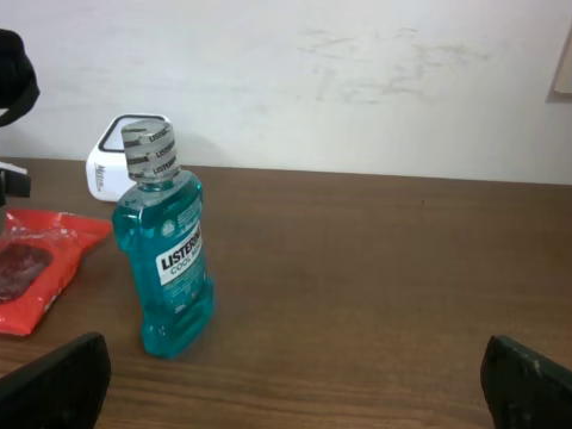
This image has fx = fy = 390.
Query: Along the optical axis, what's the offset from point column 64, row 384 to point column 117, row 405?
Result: roughly 7.4 in
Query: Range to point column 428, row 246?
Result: roughly 17.6 in
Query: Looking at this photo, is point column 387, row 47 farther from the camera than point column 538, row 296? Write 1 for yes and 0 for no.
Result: 1
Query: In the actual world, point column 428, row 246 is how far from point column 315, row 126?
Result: roughly 10.4 in
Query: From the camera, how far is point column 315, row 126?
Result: roughly 23.8 in
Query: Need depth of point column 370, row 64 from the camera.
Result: roughly 21.7 in
